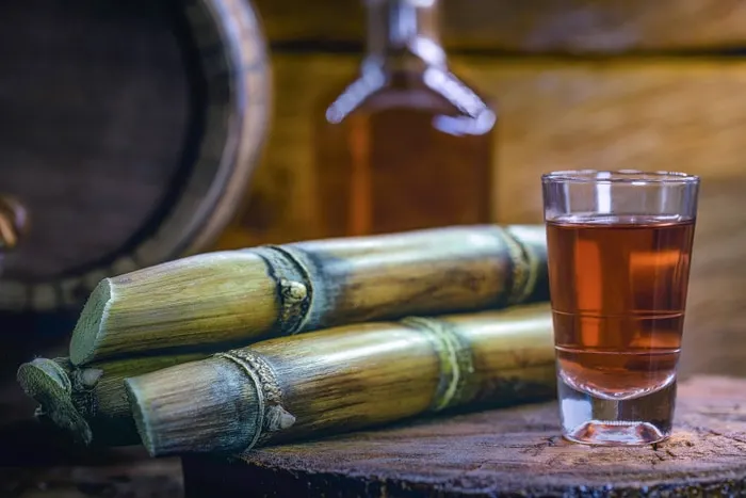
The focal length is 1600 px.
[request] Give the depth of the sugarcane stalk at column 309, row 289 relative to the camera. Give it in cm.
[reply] 48.9
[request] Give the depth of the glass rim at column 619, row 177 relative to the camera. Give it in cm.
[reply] 50.9
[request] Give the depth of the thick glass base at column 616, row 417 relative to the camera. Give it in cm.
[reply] 47.5
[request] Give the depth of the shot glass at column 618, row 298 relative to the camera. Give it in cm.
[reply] 47.4
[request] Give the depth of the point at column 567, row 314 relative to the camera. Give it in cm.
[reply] 48.4
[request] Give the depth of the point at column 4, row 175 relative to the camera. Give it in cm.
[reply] 63.0
